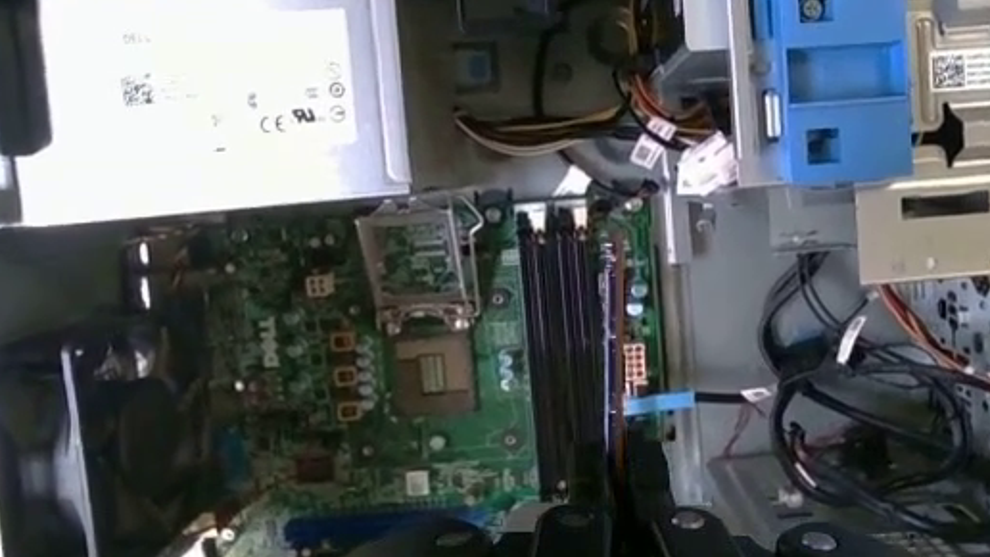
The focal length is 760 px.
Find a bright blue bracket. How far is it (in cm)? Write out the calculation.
Location: (829, 0)
Opposite edges: (770, 51), (906, 43)
Apparent span = √((906 - 770)² + (51 - 43)²) = 136 px
Real span ≈ 4.2 cm
Distance from the camera = focal length · real span / apparent span = 760 · 4.2 / 136 = 23.5 cm
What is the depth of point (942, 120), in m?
0.24
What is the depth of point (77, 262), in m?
0.30
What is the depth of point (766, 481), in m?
0.38
